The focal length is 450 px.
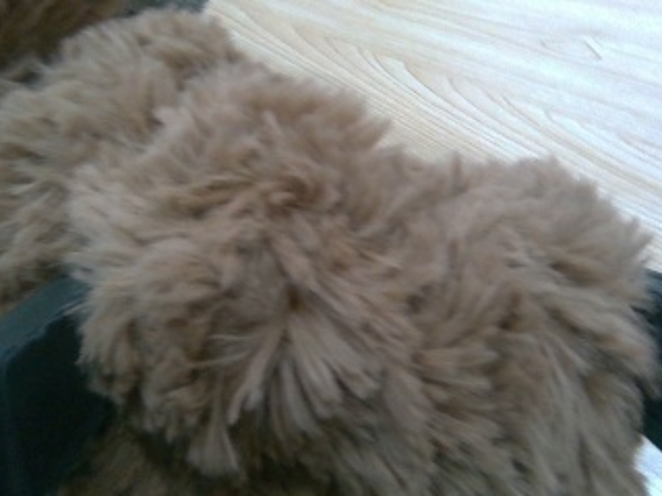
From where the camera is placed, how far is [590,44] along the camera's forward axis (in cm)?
24.2

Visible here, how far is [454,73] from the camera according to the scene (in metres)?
0.247

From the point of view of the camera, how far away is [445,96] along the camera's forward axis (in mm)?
237

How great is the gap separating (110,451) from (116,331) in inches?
0.81

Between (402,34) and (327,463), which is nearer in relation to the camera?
(327,463)

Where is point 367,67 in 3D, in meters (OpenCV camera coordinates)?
(0.021, -0.106, 0.263)

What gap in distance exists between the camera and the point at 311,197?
7.1cm

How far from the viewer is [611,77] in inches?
8.85

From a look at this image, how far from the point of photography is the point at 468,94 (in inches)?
9.23

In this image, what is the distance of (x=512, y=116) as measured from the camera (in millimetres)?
220

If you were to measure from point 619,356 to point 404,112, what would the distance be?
18.8 centimetres

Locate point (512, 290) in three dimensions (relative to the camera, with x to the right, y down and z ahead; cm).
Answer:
(2.8, 0.7, 7.0)

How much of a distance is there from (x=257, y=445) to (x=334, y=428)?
1.1 centimetres

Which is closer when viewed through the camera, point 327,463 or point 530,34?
point 327,463

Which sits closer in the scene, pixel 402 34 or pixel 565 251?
pixel 565 251

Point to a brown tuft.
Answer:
(342, 300)

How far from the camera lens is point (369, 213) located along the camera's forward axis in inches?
2.86
